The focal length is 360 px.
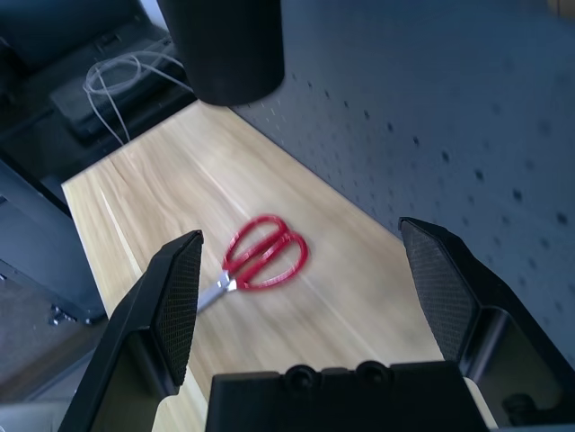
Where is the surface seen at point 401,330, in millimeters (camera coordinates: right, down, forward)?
(102, 99, 303)

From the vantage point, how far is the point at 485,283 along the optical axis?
85 millimetres

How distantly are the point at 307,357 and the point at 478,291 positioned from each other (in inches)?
9.75

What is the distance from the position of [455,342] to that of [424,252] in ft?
0.096

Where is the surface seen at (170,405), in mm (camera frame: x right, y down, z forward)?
(-97, 164, 303)

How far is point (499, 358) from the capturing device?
79mm

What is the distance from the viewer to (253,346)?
32.1 cm

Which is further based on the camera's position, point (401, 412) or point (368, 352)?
point (368, 352)

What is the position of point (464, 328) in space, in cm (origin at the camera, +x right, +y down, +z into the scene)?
(4.4, 2.7, 8.4)

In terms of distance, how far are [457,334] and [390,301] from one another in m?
0.243

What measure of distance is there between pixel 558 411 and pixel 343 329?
0.259 metres

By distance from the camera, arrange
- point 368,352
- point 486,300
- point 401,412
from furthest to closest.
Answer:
point 368,352, point 486,300, point 401,412

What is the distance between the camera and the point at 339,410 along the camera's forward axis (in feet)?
0.193

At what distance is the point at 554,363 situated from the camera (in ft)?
0.214

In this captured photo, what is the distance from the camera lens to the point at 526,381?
2.78 inches

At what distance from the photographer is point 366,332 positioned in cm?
30.8

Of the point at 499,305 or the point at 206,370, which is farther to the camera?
the point at 206,370

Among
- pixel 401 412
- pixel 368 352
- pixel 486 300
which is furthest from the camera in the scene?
pixel 368 352

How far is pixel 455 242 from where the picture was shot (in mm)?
100

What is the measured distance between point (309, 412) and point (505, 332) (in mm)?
49

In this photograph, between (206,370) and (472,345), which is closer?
(472,345)

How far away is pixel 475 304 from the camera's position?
0.262 feet

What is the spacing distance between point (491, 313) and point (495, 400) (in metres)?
0.021
